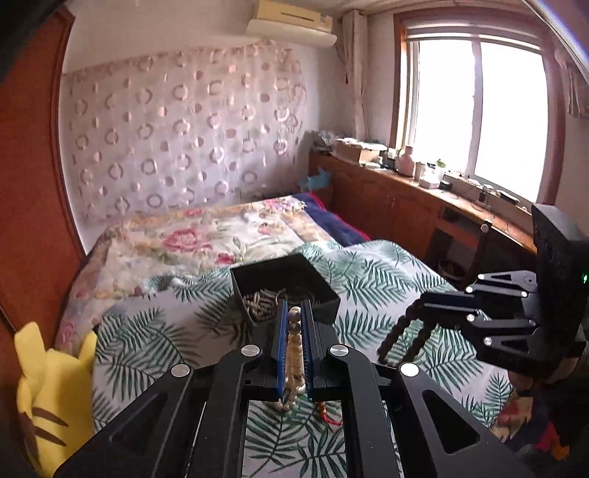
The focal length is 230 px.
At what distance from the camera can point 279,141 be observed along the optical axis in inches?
79.33

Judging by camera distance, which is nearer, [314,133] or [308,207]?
[308,207]

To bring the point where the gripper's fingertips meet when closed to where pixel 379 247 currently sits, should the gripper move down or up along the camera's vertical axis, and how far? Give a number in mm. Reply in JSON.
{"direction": "up", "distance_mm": 41}

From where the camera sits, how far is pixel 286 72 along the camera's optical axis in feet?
5.457

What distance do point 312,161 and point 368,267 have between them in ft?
6.581

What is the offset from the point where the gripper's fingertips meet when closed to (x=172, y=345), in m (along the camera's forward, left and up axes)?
(0.144, 0.177, -0.104)

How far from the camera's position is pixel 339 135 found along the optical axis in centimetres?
208.9

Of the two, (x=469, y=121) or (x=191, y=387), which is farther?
(x=469, y=121)

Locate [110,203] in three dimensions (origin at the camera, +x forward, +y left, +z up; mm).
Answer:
(1511, 1649, 421)

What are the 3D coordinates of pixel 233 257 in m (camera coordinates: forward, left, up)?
(0.953, 0.264, -0.031)

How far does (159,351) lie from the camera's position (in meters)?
0.262

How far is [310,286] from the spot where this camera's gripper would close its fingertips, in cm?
24.5

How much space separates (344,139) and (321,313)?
189.8cm

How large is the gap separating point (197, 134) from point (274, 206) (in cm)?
101.9

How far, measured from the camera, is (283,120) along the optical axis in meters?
1.917

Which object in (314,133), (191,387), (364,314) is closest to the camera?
(191,387)

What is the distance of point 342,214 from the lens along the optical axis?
2005 mm

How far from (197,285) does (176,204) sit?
1800mm

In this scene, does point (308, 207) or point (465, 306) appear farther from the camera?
point (308, 207)

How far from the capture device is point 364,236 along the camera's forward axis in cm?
116.5

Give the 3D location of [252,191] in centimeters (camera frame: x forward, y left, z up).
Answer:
(216.4, 41.3, 58.2)

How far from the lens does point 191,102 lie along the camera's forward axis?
1.468 meters

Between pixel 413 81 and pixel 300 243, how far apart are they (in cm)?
185.8

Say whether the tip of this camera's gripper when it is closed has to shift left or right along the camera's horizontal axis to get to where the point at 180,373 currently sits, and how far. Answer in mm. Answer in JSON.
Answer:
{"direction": "left", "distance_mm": 39}

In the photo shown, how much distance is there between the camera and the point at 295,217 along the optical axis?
1.346 m

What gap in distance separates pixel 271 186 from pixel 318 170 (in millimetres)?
496

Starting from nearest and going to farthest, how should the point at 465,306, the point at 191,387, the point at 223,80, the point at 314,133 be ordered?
the point at 191,387 → the point at 465,306 → the point at 223,80 → the point at 314,133
